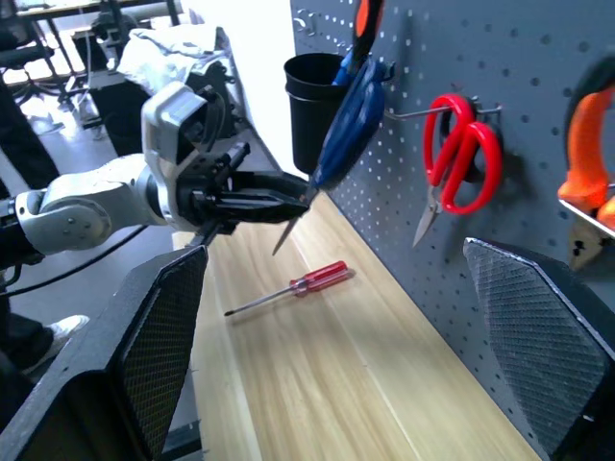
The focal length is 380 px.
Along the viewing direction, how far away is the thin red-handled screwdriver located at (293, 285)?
19.9 in.
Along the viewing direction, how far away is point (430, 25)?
12.5 in.
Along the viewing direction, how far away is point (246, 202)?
12.6 in.
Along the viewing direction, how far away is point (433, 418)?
14.2 in.
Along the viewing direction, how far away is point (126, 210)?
13.6 in.
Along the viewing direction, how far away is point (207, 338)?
18.0 in.
